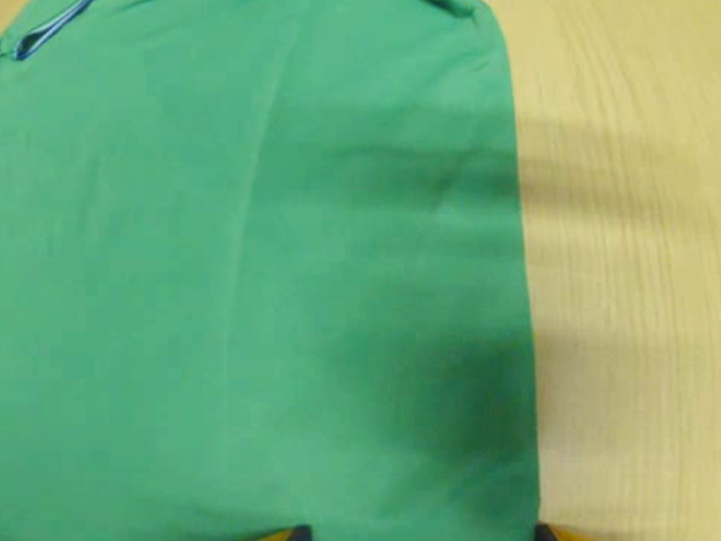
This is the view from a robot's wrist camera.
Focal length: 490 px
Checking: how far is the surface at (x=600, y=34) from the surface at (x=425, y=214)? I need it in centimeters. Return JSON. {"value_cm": 14.4}
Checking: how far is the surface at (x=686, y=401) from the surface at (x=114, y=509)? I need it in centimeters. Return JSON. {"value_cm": 20.4}
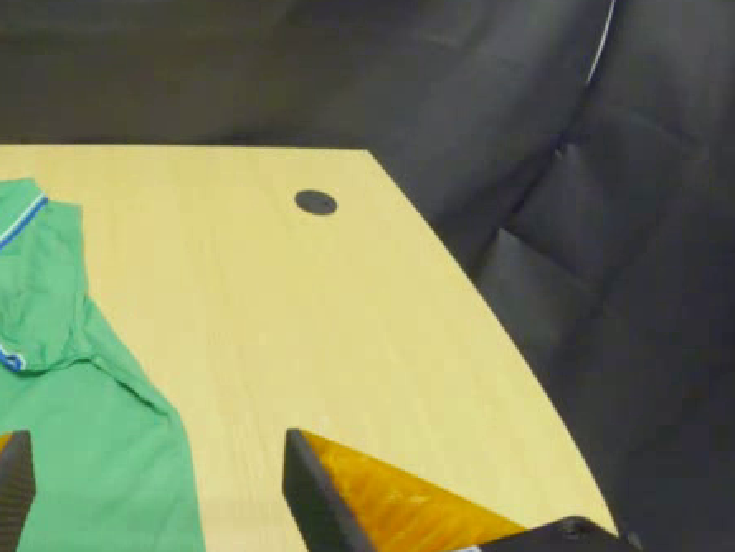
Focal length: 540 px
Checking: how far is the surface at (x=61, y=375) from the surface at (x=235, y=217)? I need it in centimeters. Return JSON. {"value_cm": 30.3}
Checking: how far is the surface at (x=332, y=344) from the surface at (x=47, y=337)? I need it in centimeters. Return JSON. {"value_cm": 24.7}
